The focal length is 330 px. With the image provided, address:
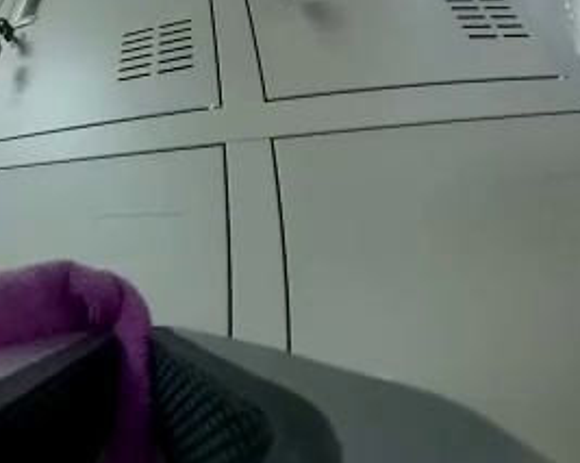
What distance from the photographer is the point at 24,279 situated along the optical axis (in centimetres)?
8.7

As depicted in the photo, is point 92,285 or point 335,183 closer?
point 92,285

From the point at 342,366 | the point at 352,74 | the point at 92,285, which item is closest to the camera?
the point at 92,285

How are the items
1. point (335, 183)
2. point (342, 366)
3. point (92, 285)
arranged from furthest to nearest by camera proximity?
point (335, 183) → point (342, 366) → point (92, 285)

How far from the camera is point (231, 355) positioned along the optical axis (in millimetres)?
101

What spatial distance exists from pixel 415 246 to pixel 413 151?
0.059 m

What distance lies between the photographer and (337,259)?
198mm

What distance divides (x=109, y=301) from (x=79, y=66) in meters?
0.241

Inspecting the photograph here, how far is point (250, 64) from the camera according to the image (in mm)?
228

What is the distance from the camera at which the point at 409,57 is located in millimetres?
237

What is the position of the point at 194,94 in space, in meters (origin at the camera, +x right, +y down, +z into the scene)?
(-0.064, -0.099, 0.220)

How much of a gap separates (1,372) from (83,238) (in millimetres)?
149

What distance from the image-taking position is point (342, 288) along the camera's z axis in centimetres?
19.5

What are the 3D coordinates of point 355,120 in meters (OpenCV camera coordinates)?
(0.045, -0.070, 0.220)

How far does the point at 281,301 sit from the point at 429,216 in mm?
99

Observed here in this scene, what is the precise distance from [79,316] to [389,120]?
211 millimetres

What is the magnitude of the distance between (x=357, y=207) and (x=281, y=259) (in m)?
0.054

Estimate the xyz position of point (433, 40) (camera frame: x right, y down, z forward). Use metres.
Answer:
(0.121, -0.137, 0.243)

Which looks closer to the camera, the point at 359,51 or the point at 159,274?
the point at 159,274

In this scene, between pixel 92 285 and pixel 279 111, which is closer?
pixel 92 285

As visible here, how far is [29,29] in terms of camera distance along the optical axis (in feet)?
0.763

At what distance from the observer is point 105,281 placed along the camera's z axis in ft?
0.331

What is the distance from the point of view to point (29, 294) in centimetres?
8.7
